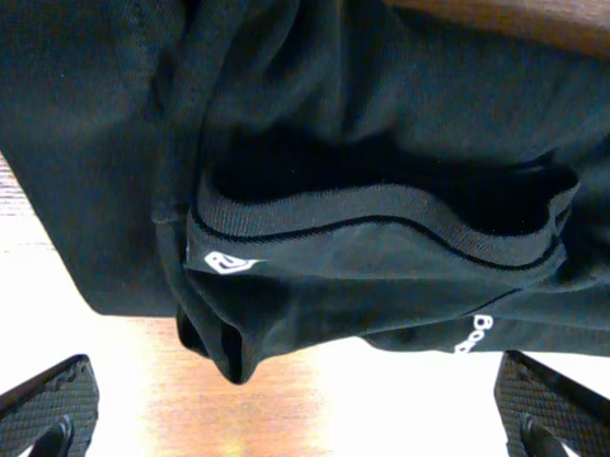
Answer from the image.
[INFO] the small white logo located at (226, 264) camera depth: 150 mm
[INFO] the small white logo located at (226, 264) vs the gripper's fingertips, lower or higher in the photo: higher
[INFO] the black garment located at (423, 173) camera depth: 169 mm
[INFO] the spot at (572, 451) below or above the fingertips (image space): below
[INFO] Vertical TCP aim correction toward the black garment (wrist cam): up
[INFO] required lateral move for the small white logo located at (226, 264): left
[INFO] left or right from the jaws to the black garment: right
